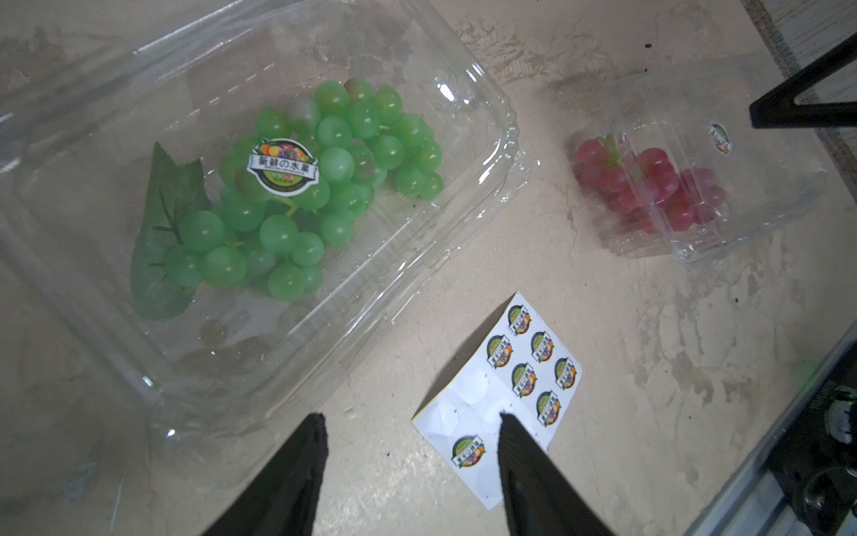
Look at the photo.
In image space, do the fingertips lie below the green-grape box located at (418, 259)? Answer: Yes
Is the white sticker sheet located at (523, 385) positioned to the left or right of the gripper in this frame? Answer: Right
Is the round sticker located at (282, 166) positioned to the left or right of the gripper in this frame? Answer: Left
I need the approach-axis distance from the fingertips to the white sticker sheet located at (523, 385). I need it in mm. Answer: 85mm
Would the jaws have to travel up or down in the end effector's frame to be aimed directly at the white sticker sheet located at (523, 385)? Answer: Down
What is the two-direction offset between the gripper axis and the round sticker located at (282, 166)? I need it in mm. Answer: Left: 50mm and up: 66mm
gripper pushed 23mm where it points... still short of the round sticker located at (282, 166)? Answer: Yes
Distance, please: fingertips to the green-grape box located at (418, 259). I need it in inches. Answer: 5.0in
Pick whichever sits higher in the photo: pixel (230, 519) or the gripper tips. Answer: The gripper tips
